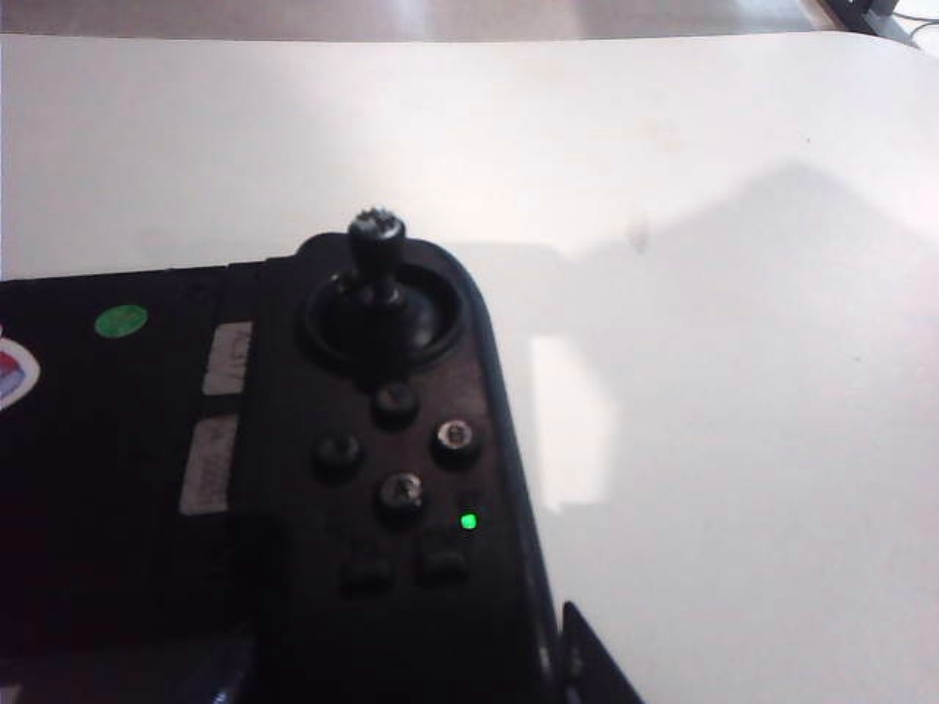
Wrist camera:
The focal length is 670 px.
Quick one: fingertip distance to the thumbstick at (376, 233)? Answer in cm. Format: JSON -> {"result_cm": 5.7}
